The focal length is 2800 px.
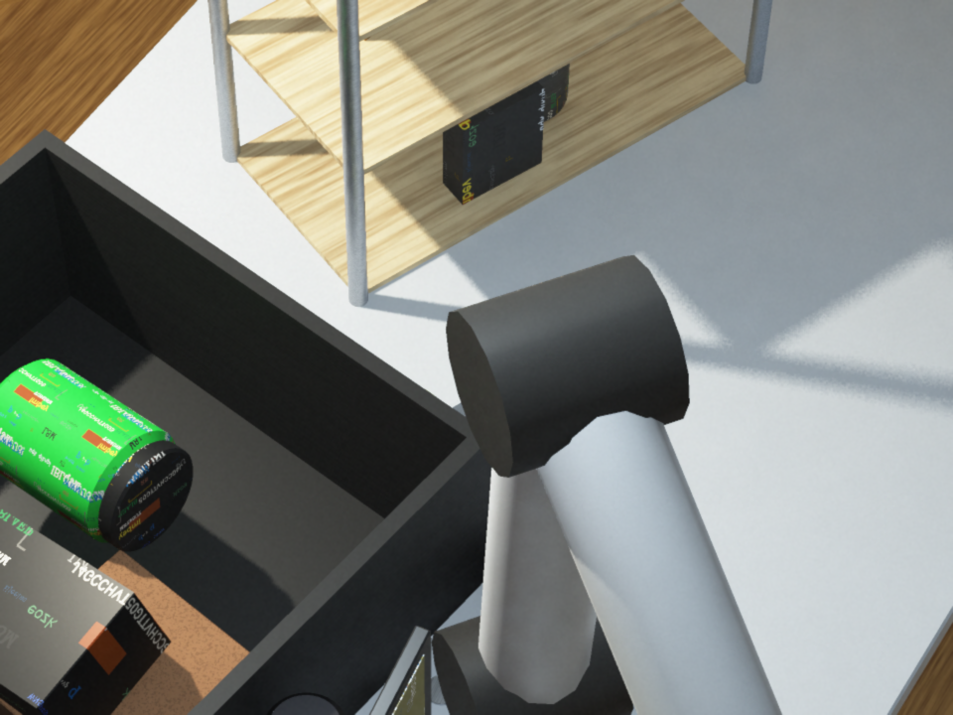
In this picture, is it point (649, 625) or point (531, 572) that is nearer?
point (649, 625)

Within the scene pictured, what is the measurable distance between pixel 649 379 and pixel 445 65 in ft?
2.342

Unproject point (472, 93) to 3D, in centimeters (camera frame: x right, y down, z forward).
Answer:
(-0.3, -18.8, 199.6)

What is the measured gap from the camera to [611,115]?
2.166m

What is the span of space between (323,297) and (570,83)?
10.95 inches

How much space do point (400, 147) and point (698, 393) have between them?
279 mm

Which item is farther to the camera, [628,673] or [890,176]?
[890,176]

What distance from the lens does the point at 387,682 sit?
1.323m

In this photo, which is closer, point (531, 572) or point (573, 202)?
point (531, 572)

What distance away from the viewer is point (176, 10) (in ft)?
10.303

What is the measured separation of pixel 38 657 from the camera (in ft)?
5.665

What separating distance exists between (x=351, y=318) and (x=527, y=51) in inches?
9.18

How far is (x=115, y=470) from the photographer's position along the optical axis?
181.6 cm

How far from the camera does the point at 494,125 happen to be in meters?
2.062

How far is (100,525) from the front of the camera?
182.5cm

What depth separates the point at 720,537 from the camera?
1945 millimetres

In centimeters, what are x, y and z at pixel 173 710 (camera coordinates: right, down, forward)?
(-19.2, 22.3, 177.5)
